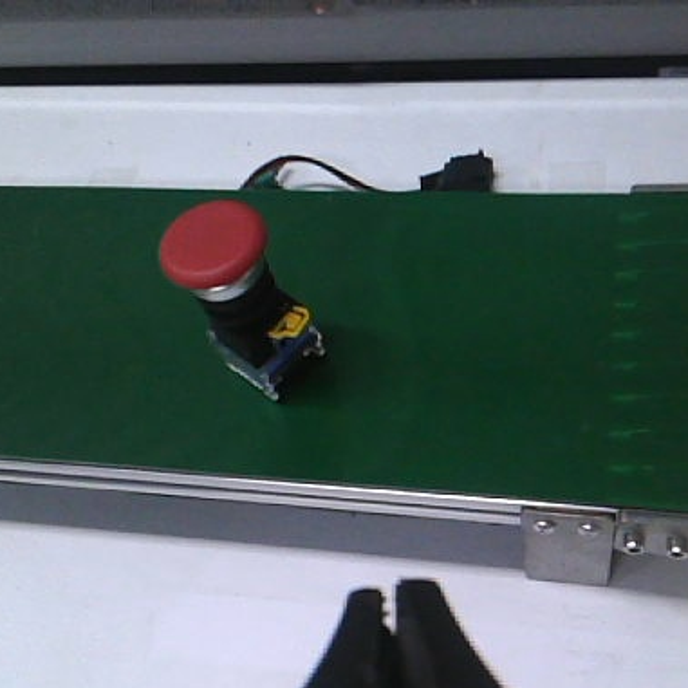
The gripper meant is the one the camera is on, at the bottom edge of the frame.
Q: How do I reposition the tool tip sideways and up or down so it's aimed at the red button at (217,239)? In inches, please. Format: JSON Positive means right and up.
A: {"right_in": -2.4, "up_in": 0.8}
Q: What's the approach distance from the fingertips to the red button at (217,239)? In inches, please. Format: JSON
A: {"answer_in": 7.9}
